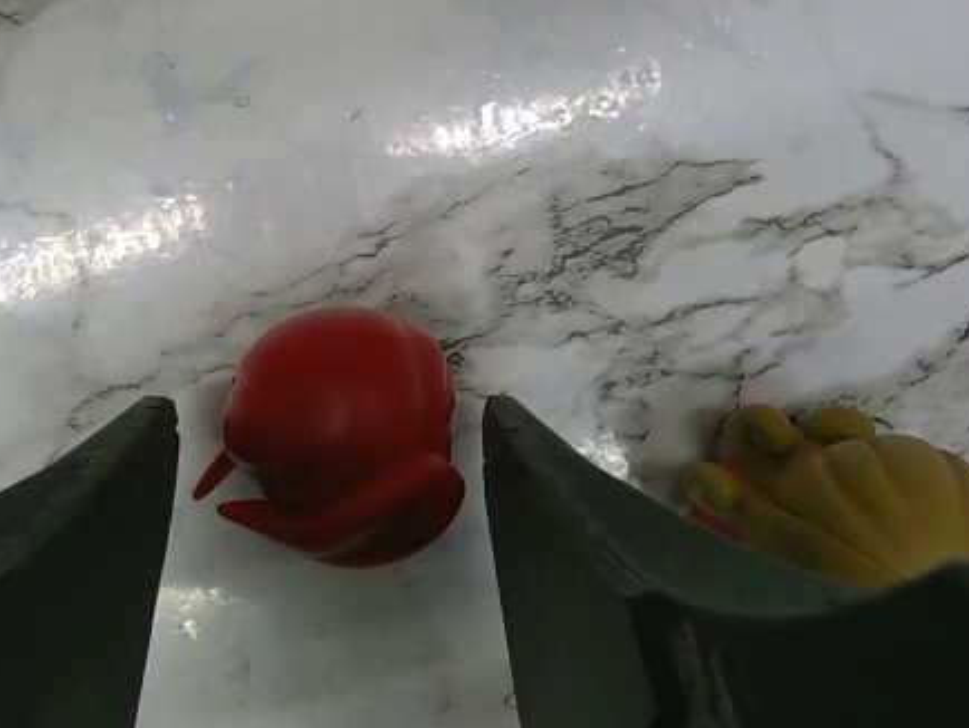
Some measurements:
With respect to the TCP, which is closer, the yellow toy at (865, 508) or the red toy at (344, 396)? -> the red toy
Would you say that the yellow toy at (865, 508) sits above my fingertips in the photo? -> no
